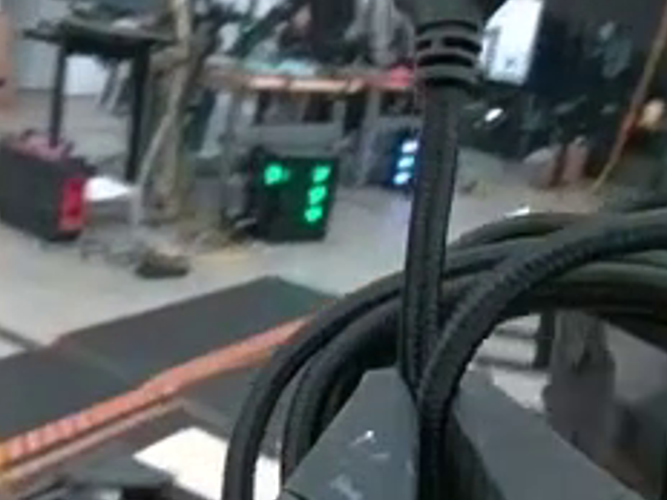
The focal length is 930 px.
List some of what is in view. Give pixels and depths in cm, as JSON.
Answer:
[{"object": "black coil", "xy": [449, 369], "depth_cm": 10.0}]

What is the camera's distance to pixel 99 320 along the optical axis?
10.711ft

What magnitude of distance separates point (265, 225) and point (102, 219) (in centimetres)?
82.1

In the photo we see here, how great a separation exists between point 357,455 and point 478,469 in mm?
11

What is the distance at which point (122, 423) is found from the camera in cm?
252.3

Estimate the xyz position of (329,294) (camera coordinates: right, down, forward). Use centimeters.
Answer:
(-1.9, 19.2, 397.5)

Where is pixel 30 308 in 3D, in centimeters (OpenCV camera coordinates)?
(-107.3, 21.0, 328.1)

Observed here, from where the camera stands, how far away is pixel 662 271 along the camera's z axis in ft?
0.397

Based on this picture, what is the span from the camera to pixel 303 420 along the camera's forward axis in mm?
120

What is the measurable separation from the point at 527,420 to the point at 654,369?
133 millimetres

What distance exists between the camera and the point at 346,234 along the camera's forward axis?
5.066 m

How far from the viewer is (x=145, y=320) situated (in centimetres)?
333.4

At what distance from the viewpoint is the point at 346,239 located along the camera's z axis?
4946 mm

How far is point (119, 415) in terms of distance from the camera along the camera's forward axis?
8.446 ft

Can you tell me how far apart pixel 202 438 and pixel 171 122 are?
12.887ft
